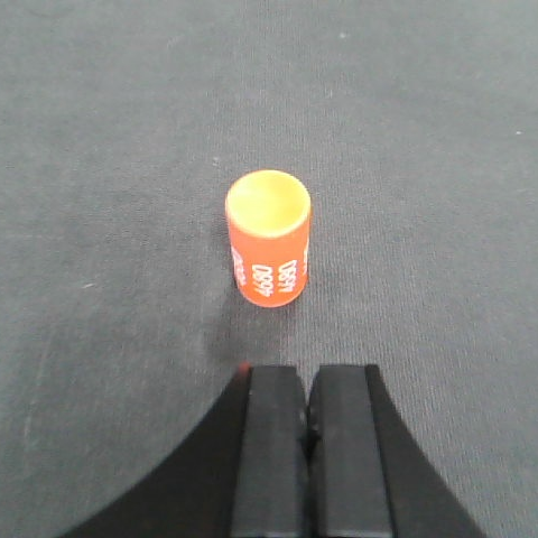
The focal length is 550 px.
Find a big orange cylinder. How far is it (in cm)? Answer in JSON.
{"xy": [267, 202], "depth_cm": 28.9}
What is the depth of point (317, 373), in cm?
11.2
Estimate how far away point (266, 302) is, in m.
0.335
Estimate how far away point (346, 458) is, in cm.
8.7
